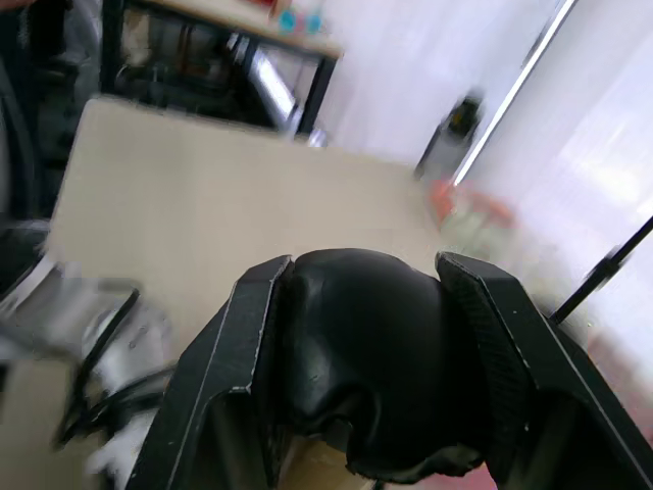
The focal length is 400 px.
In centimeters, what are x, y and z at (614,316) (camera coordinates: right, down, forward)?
(49.2, 13.5, 66.8)

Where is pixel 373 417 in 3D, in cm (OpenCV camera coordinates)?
(0.7, 2.8, 6.2)

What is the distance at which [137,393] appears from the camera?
0.243m

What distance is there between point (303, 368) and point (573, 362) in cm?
4.2

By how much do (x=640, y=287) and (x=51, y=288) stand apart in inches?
32.52

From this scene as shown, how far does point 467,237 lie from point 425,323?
65.8 centimetres

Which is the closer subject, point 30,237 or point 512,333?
point 512,333

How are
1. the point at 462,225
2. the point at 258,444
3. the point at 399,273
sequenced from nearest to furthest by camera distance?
the point at 258,444, the point at 399,273, the point at 462,225

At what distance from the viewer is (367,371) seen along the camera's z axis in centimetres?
6.4

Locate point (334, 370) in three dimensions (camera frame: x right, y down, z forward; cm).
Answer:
(0.1, 2.1, 6.4)

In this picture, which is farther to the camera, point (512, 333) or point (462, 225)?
point (462, 225)

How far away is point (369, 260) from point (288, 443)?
38mm

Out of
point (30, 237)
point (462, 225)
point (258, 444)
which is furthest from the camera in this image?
point (462, 225)

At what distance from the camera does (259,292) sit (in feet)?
0.239

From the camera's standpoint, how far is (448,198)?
0.789m

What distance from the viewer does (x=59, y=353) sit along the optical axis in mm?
287

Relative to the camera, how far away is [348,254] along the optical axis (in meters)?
0.084

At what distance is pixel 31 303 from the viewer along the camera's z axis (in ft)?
0.826

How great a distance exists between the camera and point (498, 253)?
2.173ft

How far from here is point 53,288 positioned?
0.850 feet

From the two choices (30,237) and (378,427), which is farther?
(30,237)

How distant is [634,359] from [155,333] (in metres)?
0.631

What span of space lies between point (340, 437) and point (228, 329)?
0.026m
